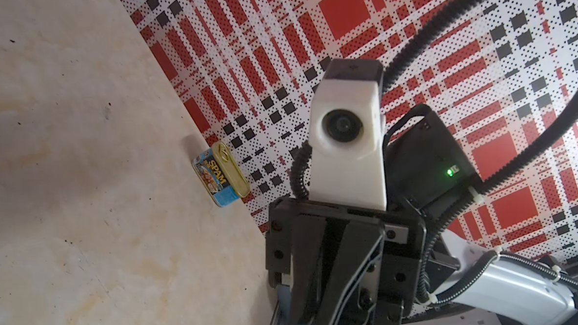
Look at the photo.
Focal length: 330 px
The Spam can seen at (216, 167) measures 6.6 centimetres across.
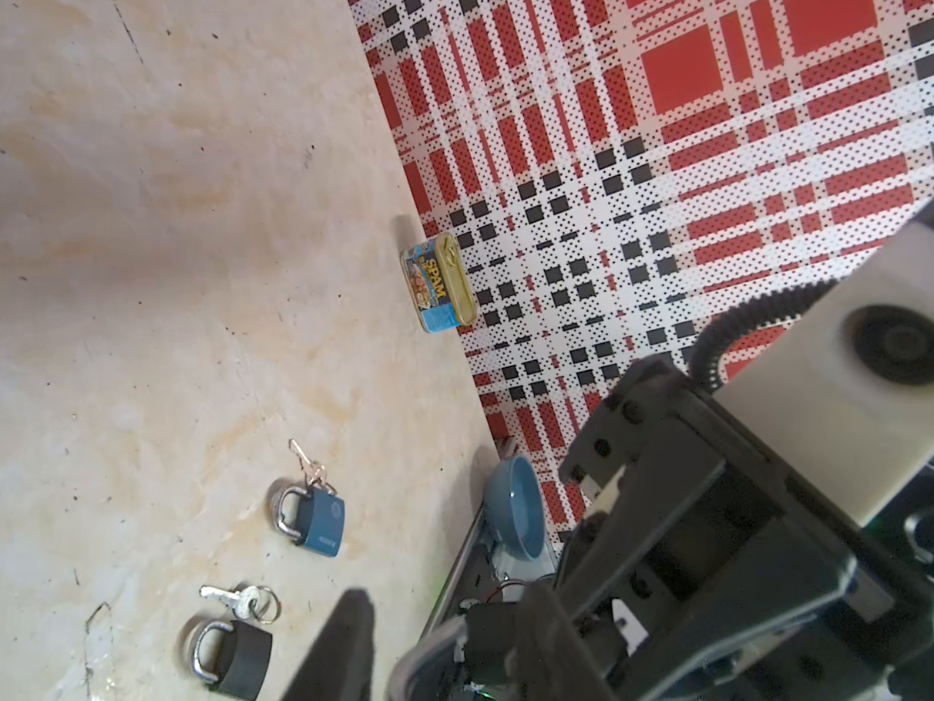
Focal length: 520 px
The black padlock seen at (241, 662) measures 4.2 centimetres across.
